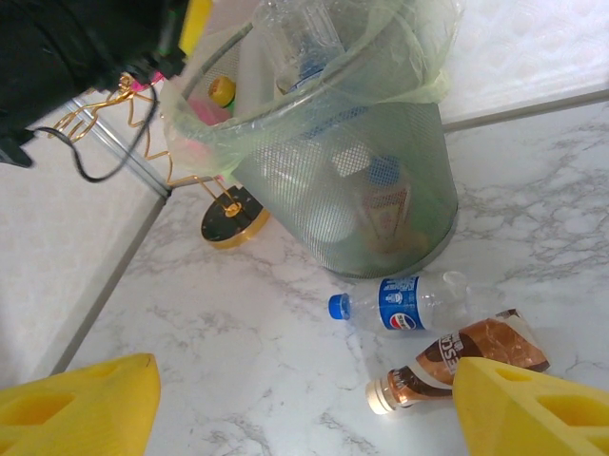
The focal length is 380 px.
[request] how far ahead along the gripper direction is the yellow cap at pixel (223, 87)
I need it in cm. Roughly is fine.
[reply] Roughly 37 cm.
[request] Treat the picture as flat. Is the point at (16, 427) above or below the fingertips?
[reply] The point at (16, 427) appears below the fingertips in the picture.
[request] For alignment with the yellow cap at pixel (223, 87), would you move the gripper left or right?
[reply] Should be left.
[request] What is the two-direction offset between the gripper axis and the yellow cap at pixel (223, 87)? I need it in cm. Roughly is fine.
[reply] Move the gripper 9 cm to the left and 4 cm up.
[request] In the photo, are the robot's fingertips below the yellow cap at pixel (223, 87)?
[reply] Yes.
